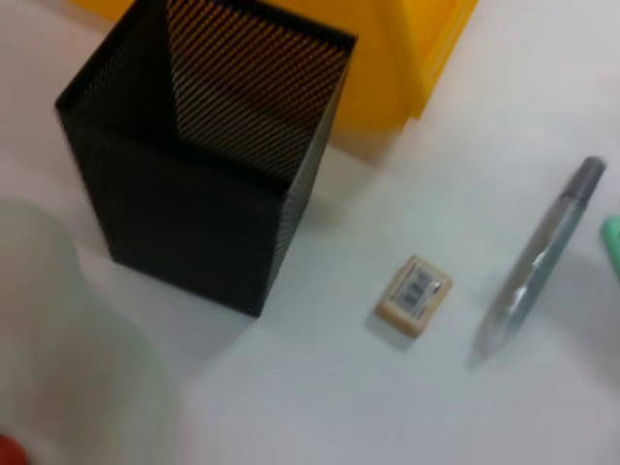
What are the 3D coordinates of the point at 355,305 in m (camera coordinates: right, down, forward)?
(0.024, 0.033, 0.274)

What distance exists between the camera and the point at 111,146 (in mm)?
174

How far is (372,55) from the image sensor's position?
25.5cm

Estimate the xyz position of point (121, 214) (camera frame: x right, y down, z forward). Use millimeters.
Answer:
(-66, -7, 215)

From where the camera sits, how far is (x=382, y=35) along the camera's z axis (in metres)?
0.243

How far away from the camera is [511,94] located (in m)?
0.347

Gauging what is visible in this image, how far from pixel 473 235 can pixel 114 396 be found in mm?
186

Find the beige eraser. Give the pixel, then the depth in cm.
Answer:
(414, 295), 26.6 cm

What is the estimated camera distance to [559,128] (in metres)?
0.340

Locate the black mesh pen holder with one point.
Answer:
(208, 165)

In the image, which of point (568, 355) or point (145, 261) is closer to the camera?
point (145, 261)

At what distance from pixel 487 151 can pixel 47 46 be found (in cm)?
24.4

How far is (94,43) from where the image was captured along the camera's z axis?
1.060 ft

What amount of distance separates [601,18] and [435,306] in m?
0.250

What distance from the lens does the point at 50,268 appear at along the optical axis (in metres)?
0.215

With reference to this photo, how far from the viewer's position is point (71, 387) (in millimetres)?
218

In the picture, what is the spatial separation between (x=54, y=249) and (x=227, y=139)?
9.5 centimetres

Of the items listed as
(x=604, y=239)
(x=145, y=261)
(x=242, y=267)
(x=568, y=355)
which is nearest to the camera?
(x=242, y=267)

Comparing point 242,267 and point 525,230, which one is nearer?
point 242,267
